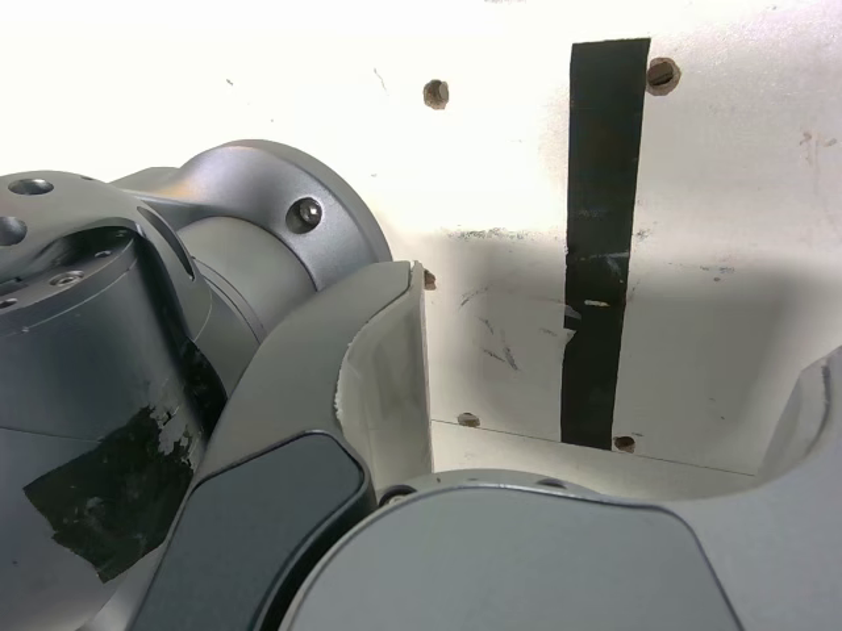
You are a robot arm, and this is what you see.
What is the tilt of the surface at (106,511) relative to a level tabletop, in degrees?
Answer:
69 degrees.
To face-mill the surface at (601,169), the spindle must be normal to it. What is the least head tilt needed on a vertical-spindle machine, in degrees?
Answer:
1 degree.
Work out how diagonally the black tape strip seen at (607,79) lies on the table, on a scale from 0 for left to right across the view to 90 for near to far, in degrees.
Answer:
83 degrees.
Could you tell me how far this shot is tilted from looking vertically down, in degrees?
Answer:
38 degrees.
